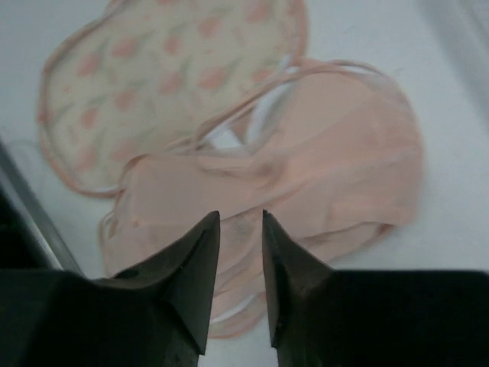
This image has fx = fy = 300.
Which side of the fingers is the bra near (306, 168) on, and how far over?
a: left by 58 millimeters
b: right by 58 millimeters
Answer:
b
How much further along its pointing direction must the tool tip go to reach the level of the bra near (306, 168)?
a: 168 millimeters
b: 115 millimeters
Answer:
b
